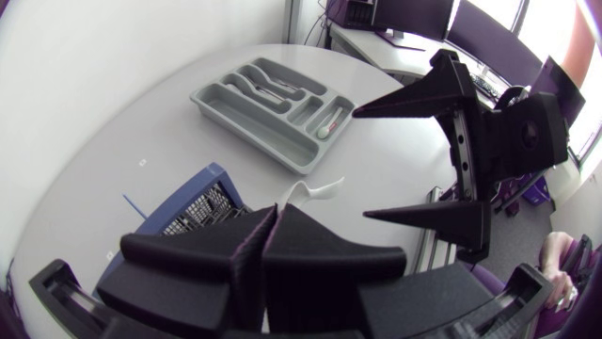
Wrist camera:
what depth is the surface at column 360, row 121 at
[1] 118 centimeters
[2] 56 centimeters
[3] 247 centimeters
2
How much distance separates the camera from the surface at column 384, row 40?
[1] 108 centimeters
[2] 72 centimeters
1
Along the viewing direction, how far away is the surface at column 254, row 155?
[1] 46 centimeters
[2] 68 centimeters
1
